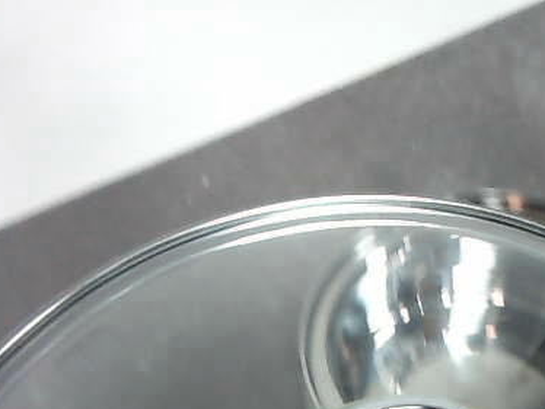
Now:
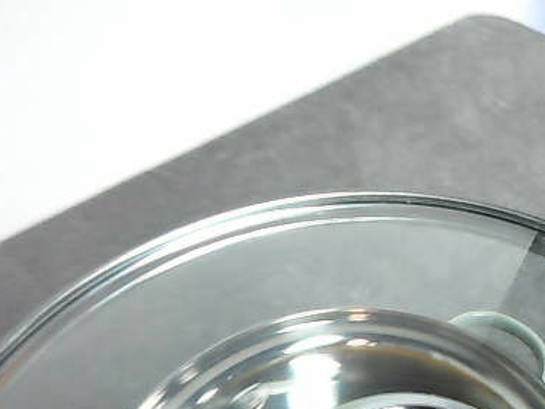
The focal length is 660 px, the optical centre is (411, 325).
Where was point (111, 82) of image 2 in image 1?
[320, 7]
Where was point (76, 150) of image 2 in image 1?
[286, 65]
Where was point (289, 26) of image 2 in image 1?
out of view
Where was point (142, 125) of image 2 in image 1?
[338, 48]
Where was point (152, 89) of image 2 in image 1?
[350, 16]
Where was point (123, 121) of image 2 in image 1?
[324, 43]
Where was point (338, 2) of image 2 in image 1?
out of view
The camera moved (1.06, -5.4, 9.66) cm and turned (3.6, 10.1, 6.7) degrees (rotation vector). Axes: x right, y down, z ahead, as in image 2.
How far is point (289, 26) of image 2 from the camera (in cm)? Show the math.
Same point in image 1: out of view, so can't triangulate
Depth ≈ 70.2 cm
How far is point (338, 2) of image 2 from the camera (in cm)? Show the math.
Same point in image 1: out of view, so can't triangulate
Depth ≈ 73.6 cm
